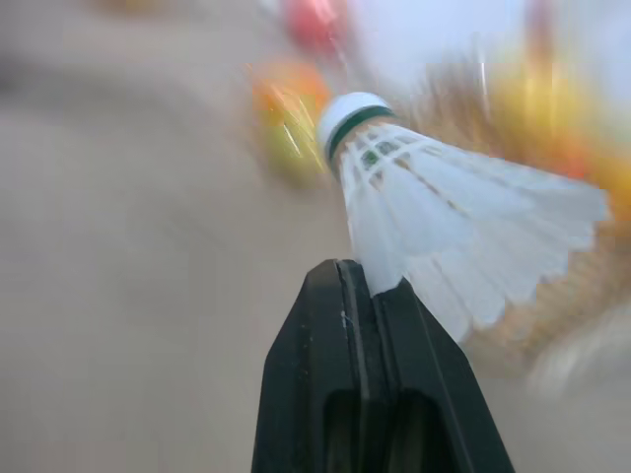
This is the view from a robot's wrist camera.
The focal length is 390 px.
Q1. If I'm looking through this camera, how far away is the point at (x=357, y=298)?
A1. 0.071 m

Q2. The point at (x=373, y=314) or the point at (x=304, y=106): which one is nearer the camera?
A2. the point at (x=373, y=314)

Q3. Need the farther of the point at (x=250, y=160) and the point at (x=279, y=343) from the camera.
A3. the point at (x=250, y=160)

